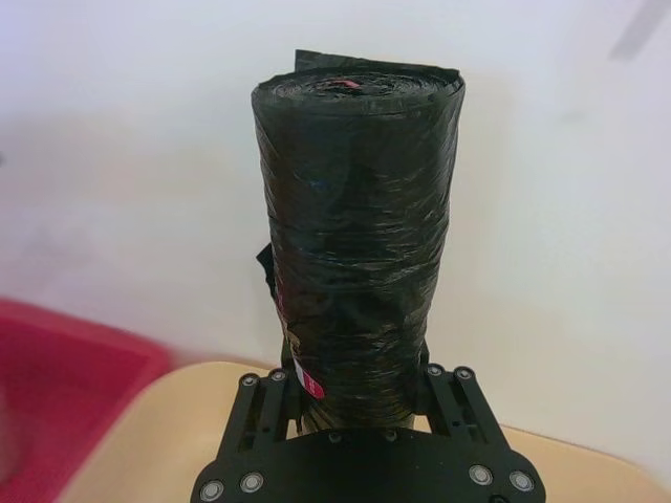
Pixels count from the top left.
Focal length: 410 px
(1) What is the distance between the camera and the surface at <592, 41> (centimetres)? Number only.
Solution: 15.8
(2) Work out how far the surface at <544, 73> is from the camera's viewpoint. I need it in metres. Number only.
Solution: 0.167
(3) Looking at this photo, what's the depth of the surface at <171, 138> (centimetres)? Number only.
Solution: 22.3
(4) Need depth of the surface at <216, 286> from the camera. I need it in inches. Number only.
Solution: 10.8
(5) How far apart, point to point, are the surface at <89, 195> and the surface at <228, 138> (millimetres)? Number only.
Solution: 109
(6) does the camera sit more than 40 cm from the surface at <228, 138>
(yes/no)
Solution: No
